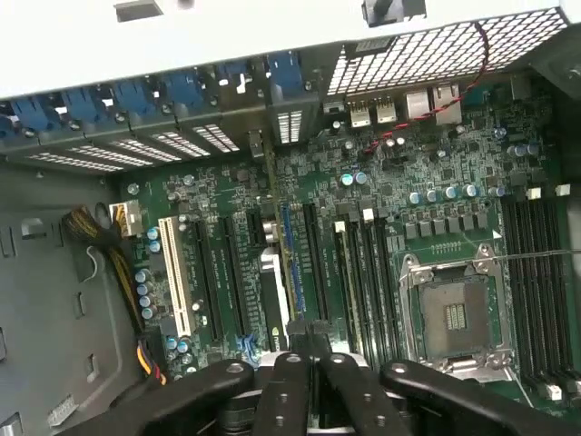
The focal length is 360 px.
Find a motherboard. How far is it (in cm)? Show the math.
Position in the image: (390, 244)
Edge pixels: (142, 306), (564, 246)
Size in the image = √((564 - 142)² + (306 - 246)²) = 426 px
Physical size ≈ 31.4 cm
Distance = focal length · physical size / size in the image = 360 · 31.4 / 426 = 26.5 cm
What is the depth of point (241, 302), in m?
0.266
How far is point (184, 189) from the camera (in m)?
0.263
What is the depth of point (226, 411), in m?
0.094
